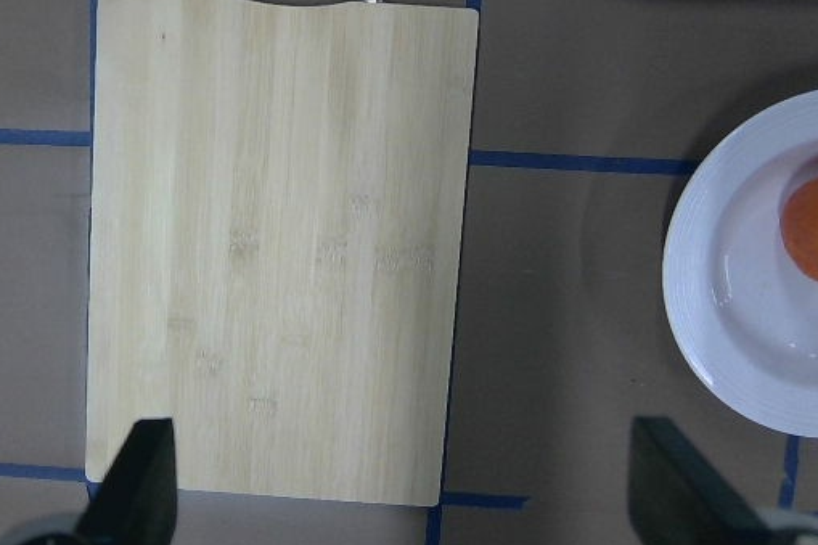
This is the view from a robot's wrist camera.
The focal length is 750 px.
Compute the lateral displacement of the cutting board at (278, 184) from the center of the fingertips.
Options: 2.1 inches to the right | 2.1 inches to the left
2.1 inches to the left
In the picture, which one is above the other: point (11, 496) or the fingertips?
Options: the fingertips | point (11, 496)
the fingertips
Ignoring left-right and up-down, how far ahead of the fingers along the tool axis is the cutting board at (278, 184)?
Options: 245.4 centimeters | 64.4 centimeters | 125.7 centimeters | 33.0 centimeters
33.0 centimeters
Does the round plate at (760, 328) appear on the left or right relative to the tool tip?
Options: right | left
right
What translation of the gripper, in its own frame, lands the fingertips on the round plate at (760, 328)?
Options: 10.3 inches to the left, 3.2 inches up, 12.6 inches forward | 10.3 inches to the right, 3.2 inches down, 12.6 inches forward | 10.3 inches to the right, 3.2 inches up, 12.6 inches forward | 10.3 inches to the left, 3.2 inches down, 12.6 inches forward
10.3 inches to the right, 3.2 inches down, 12.6 inches forward
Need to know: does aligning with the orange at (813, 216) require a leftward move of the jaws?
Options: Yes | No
No
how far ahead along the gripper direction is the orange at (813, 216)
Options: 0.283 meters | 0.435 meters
0.283 meters
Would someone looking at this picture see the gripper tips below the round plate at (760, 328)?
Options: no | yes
yes
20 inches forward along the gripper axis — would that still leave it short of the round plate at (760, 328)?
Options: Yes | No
No
